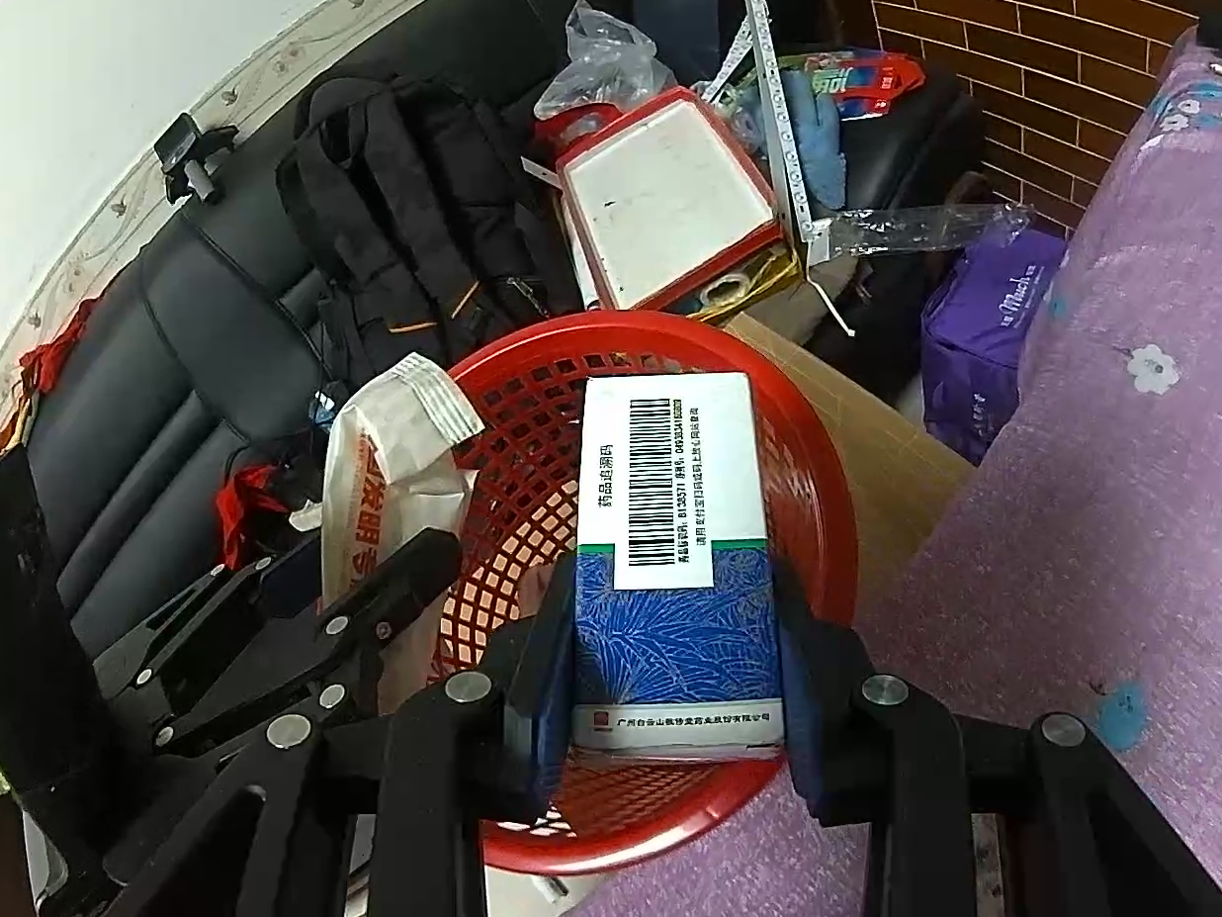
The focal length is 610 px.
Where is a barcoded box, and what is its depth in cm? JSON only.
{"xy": [677, 631], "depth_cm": 9.6}
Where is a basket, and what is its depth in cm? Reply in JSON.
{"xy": [529, 498], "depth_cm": 30.8}
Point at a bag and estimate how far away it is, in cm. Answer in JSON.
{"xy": [424, 225], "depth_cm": 63.2}
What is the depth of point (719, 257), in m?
0.61
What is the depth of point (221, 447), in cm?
81.7
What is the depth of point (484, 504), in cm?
29.5
